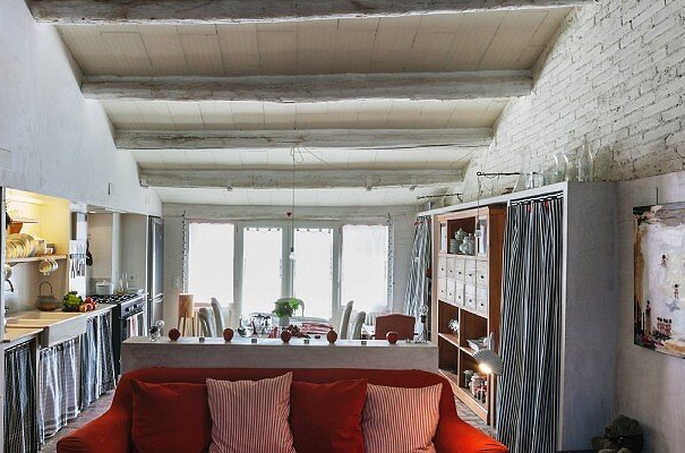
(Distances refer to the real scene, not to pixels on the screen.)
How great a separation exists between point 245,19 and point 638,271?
316 centimetres

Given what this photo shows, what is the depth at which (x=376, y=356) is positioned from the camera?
3725 millimetres

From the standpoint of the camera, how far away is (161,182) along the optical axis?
25.5ft

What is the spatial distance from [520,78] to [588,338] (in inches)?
102

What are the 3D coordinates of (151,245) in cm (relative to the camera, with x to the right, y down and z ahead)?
(-280, 27, 815)

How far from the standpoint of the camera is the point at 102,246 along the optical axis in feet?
23.1

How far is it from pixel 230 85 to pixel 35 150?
188 centimetres

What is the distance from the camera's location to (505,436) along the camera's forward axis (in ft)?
15.3

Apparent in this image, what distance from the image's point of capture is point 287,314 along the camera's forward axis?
6310 millimetres

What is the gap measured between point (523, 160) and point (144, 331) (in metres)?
5.39

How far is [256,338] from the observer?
3.88m

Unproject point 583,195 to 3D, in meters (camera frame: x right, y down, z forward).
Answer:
(1.57, -0.20, 4.02)

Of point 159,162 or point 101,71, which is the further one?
point 159,162

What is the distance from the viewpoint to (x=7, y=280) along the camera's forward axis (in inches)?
189

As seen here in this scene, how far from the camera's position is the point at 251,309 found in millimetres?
9536

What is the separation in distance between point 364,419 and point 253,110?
156 inches

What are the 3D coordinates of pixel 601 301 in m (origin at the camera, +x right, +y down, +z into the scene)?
(1.69, 0.50, 4.02)

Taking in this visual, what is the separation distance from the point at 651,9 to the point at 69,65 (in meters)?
4.48

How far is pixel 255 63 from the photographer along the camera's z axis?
530 cm

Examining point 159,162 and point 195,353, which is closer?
point 195,353

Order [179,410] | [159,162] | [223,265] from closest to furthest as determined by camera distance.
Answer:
[179,410] → [159,162] → [223,265]

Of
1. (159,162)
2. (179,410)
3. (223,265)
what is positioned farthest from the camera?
(223,265)

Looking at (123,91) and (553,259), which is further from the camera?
(123,91)
